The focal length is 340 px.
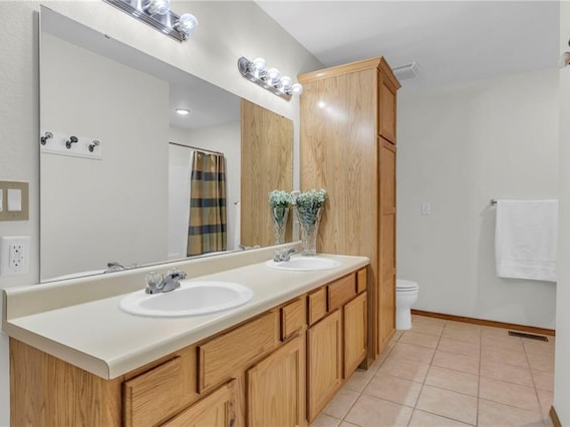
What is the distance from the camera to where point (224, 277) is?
5.44 feet

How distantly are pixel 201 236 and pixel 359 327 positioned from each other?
1.16 m

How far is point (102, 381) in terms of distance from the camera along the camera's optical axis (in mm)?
777

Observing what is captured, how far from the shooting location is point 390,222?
257cm

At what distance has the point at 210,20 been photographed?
1.78 meters

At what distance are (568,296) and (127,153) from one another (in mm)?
2036

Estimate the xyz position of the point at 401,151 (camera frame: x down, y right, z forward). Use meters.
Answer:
(-0.65, 1.24, 3.56)

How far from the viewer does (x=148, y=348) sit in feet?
2.69

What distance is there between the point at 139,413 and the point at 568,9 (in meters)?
2.29

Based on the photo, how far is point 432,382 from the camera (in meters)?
2.14

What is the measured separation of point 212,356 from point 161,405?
0.19 m

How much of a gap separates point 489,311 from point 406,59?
7.90 ft

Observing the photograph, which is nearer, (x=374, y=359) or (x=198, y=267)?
(x=198, y=267)

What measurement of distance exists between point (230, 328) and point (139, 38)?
123 cm

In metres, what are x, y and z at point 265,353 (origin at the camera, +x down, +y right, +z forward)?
(0.52, -0.07, 1.27)

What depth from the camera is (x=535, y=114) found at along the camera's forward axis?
295cm

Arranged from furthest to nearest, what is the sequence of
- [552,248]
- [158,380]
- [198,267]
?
[552,248] > [198,267] > [158,380]

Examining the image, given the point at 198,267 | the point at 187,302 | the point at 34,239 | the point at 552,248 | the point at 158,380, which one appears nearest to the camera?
the point at 158,380

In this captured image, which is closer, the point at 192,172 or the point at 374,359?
the point at 192,172

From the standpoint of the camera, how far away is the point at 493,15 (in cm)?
216

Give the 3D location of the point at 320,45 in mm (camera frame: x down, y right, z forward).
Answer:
(-1293, 275, 2603)

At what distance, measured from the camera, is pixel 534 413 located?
1.81m
